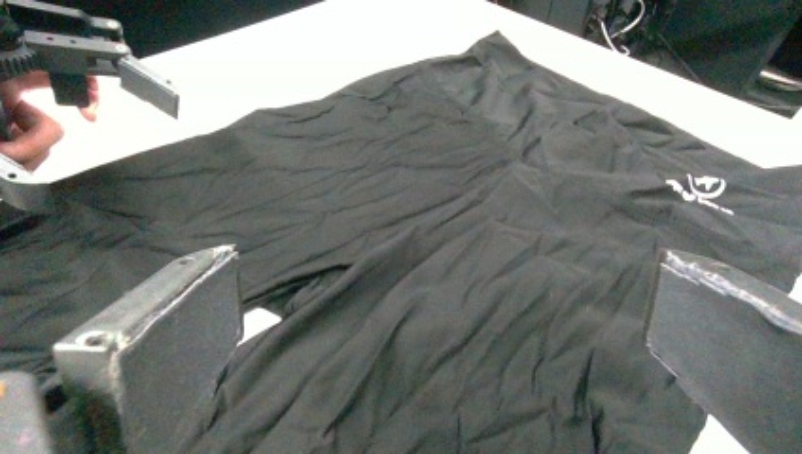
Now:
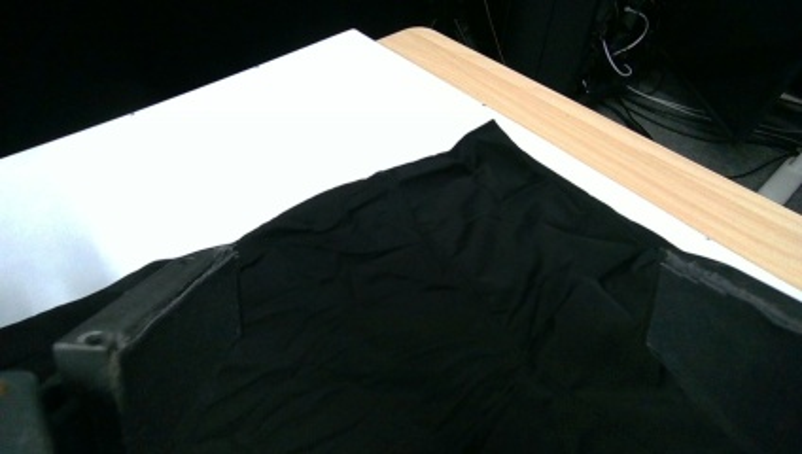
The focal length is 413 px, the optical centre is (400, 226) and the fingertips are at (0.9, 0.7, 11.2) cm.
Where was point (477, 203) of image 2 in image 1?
[487, 80]
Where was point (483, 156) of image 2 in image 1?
[490, 53]
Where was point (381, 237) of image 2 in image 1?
[417, 98]
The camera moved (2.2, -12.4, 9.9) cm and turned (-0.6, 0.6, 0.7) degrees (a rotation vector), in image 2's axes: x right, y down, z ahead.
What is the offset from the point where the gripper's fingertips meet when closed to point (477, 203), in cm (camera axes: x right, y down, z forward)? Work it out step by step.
Match in image 1: (487, 80)
Lens distortion: small
With the camera's turn undone = (487, 80) rotated by (0.6, -0.6, -0.7) degrees = (481, 74)
Shift in y = 74 − 203 = -129 px
Pixels from centre = 74 − 226 = -152 px
Depth = (focal length × move down − pixels from centre × move ahead) ÷ shift = (413 × (-12.4) − (-152) × 9.9) ÷ (-129) = (-5121.2 − (-1504.8)) ÷ (-129) = -3616.4 ÷ (-129) = 28.0 cm
Right of the camera = (x − centre x) × depth ÷ focal length = (477 − 400) × 28.0 ÷ 413 = 5.2 cm
Down from the camera = (y − centre y) × depth ÷ focal length = (203 − 226) × 28.0 ÷ 413 = -1.6 cm
Offset = (right, down, depth) − fingertips = (5.2, -1.6, 28.0) − (0.9, 0.7, 11.2) = (4.3, -2.3, 16.8) cm
If I closed now, would that point be between the fingertips? no
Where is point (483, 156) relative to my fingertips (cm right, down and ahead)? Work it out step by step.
Match in image 1: (490, 53)
Lens distortion: small
With the camera's turn undone = (490, 53) rotated by (0.6, -0.6, -0.7) degrees = (484, 47)
Shift in y = 47 − 156 = -109 px
Pixels from centre = 47 − 226 = -179 px
Depth = (focal length × move down − pixels from centre × move ahead) ÷ shift = (413 × (-12.4) − (-179) × 9.9) ÷ (-109) = (-5121.2 − (-1772.1)) ÷ (-109) = -3349.1 ÷ (-109) = 30.7 cm
Right of the camera = (x − centre x) × depth ÷ focal length = (483 − 400) × 30.7 ÷ 413 = 6.2 cm
Down from the camera = (y − centre y) × depth ÷ focal length = (156 − 226) × 30.7 ÷ 413 = -5.2 cm
Offset = (right, down, depth) − fingertips = (6.2, -5.2, 30.7) − (0.9, 0.7, 11.2) = (5.3, -5.9, 19.5) cm
If I closed now, would that point be between the fingertips? no
